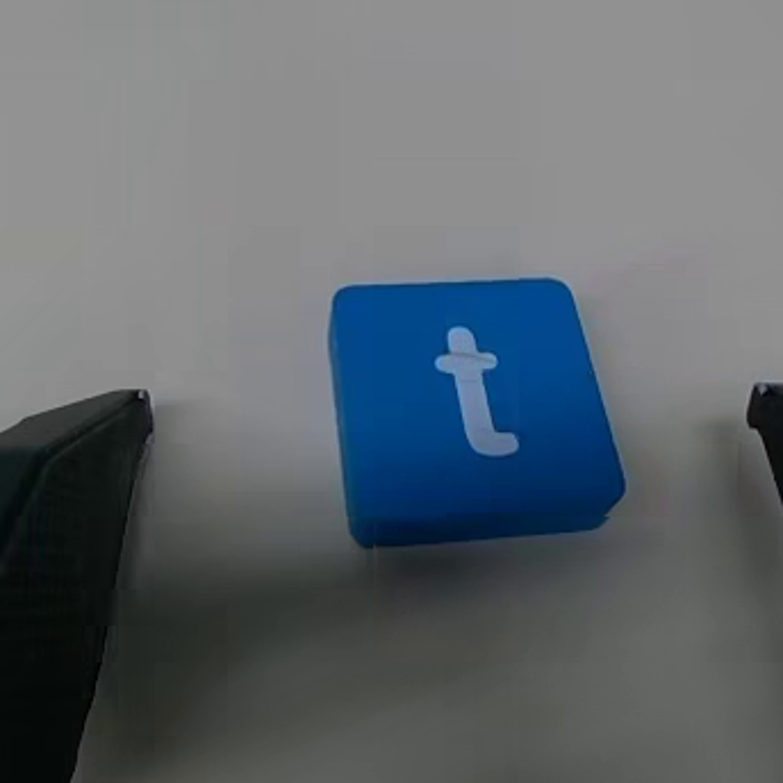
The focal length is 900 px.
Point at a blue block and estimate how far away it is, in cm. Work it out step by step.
Pixel: (472, 413)
Edges: (340, 419), (599, 398)
Apparent size = sqrt((599 - 340)^2 + (419 - 398)^2) = 260 px
Real size: about 3.1 cm
Depth = focal length * real size / apparent size = 900 * 3.1 / 260 = 10.7 cm
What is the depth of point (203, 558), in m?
0.105
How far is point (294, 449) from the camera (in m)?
0.115
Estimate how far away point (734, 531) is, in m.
0.111
